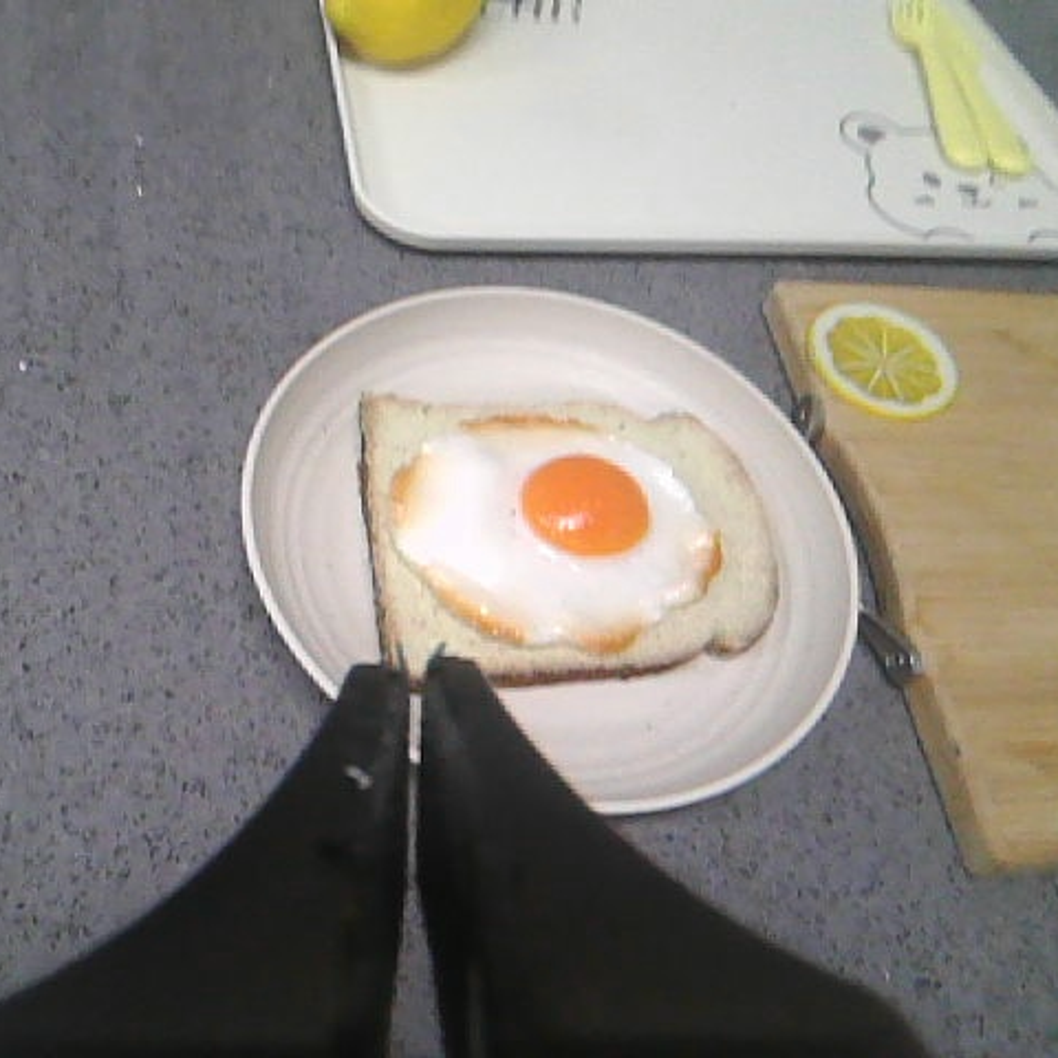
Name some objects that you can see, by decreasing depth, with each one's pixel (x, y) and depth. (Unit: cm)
1. yellow plastic knife: [1006, 150]; 54.1 cm
2. yellow plastic fork: [966, 146]; 53.7 cm
3. lemon slice: [882, 360]; 42.3 cm
4. metal utensil: [898, 657]; 35.3 cm
5. bread slice: [739, 605]; 34.4 cm
6. fried egg: [532, 530]; 33.8 cm
7. white round plate: [706, 726]; 32.9 cm

